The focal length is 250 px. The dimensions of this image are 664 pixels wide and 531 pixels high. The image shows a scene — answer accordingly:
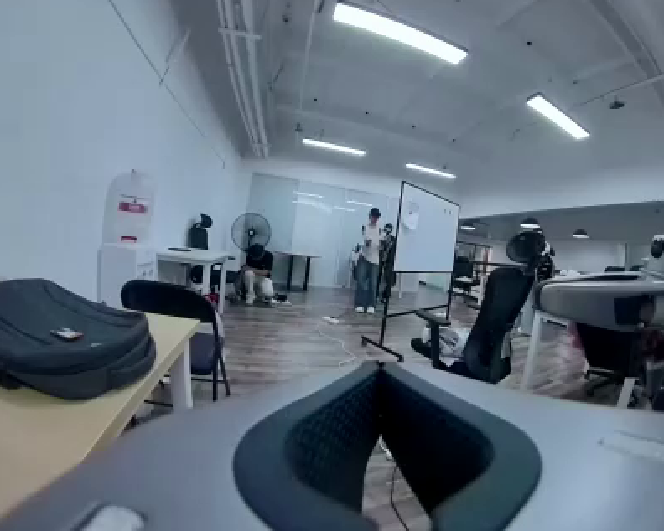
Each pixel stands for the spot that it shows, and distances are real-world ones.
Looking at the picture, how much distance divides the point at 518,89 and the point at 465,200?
8.962 ft

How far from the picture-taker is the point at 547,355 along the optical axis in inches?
86.64

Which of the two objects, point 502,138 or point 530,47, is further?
point 502,138

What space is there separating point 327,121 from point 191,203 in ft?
9.487

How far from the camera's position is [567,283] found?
126 mm

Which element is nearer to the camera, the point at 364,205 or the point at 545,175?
the point at 545,175

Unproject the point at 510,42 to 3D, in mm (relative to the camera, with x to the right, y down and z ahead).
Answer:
(1855, -2433, 1716)

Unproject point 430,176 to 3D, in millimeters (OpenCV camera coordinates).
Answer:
(2138, -1970, 5098)

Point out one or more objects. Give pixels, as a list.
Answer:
- bag (56, 337)

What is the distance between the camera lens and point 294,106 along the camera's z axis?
4048mm

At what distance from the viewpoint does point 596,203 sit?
2435 millimetres

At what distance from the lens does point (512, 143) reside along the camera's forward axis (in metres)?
3.686

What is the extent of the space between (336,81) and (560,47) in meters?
2.994

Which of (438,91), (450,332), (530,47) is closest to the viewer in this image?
(450,332)

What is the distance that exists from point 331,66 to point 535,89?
111.98 inches

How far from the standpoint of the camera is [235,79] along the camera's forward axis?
222.2 centimetres

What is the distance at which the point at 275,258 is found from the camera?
468.8 centimetres

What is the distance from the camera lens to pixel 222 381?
60.78 inches
